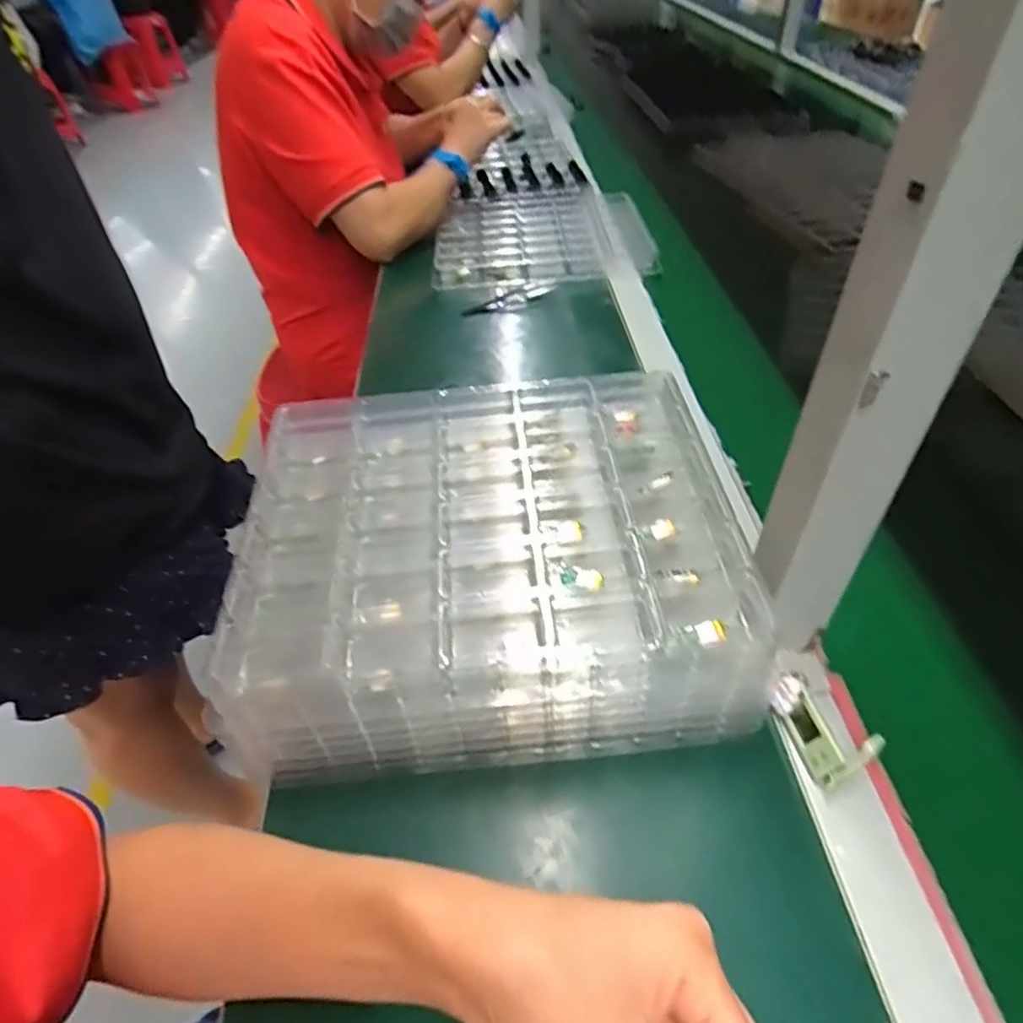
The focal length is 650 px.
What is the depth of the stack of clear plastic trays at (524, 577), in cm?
43.6
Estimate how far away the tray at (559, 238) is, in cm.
93.6
